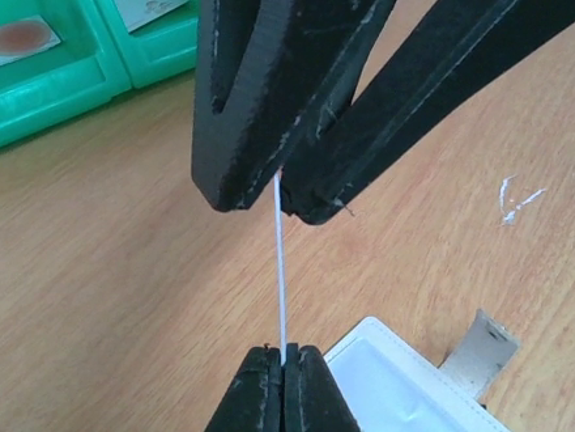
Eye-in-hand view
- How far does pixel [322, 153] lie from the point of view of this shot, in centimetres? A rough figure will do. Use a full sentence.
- Pixel [322, 153] appears at a camera distance of 9 cm.
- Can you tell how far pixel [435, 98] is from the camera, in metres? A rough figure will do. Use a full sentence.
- The distance between the lens and pixel [435, 98] is 0.08 m.
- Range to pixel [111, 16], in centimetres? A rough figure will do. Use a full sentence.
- From where the picture was taken, pixel [111, 16] is about 32 cm away.
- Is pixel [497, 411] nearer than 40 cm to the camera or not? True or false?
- True
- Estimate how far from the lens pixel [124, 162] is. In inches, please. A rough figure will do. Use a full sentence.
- Seen from the camera, pixel [124, 162] lies at a depth of 13 in.
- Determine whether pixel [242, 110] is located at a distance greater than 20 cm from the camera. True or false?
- False
